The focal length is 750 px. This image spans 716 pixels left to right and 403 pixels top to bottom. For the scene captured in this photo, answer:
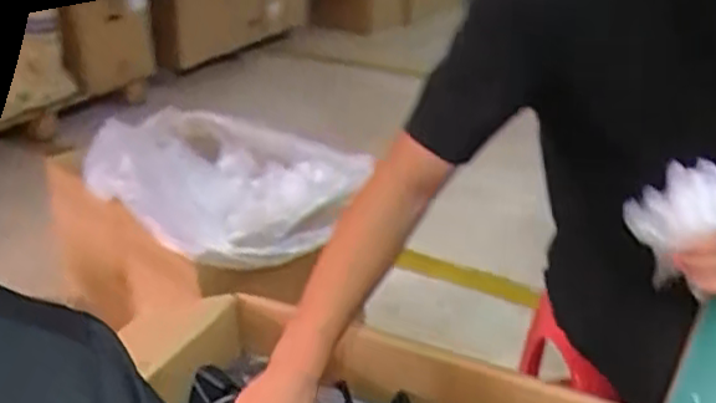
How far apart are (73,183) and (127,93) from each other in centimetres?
91.3

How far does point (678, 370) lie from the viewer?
24.19 inches

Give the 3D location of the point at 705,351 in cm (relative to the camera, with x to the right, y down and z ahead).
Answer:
(28.6, 12.3, 62.1)

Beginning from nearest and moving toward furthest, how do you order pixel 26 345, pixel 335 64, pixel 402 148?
pixel 26 345 → pixel 402 148 → pixel 335 64

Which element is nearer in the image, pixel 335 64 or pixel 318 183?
pixel 318 183

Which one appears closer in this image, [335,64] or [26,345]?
[26,345]

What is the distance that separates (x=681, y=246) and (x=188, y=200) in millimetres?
648

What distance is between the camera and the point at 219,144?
1246 millimetres

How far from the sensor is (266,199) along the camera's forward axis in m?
1.09

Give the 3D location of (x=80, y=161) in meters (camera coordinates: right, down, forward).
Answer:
(-0.425, -0.062, 1.154)

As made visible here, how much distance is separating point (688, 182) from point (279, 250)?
52.7cm

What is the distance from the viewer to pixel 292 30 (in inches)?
86.90

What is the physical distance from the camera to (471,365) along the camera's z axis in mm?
805

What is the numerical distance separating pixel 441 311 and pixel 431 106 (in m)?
0.64

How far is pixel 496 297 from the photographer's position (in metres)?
1.70

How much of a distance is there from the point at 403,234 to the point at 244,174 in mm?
356

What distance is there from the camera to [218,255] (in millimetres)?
956

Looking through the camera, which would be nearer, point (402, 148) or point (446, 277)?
point (402, 148)

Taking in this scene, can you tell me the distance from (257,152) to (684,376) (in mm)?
758

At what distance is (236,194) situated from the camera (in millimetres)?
1122

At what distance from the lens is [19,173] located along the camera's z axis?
5.914 feet

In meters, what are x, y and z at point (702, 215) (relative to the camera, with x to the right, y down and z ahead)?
(0.304, 0.013, 0.665)

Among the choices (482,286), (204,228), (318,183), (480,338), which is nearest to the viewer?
(204,228)
